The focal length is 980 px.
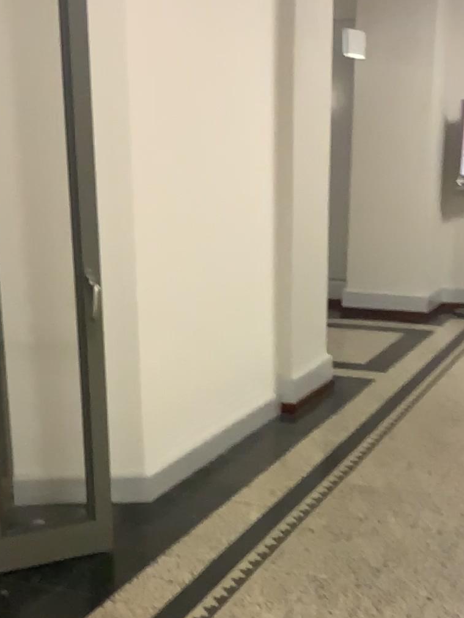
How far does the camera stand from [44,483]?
13.4ft

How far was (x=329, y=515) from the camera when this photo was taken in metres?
3.95

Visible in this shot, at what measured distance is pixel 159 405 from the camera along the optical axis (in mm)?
4323

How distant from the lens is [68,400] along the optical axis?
4072 mm

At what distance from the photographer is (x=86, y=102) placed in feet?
11.0

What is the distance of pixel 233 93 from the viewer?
15.9 ft

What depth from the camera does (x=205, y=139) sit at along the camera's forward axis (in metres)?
4.60

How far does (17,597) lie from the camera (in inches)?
128

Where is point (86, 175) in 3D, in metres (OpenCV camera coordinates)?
(-0.49, -0.45, 3.41)

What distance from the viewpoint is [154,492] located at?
426 centimetres
